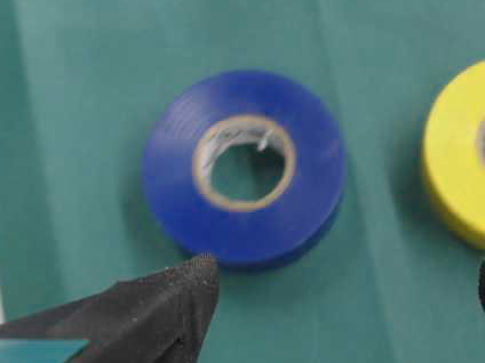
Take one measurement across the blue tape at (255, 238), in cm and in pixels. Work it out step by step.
Real span ≈ 7.4 cm
Edges: (153, 130), (336, 204)
Span in the image = √((336 - 153)² + (204 - 130)²) = 197 px
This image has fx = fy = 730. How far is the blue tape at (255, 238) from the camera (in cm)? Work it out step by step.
Distance from the camera = focal length × real span / span in the image = 730 × 7.4 / 197 = 27.4 cm
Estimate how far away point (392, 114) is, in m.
0.291
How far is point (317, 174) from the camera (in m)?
0.265
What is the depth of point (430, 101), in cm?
29.3
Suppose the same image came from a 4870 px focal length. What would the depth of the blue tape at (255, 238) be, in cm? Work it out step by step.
Distance from the camera = focal length × real span / span in the image = 4870 × 7.4 / 197 = 182.9 cm
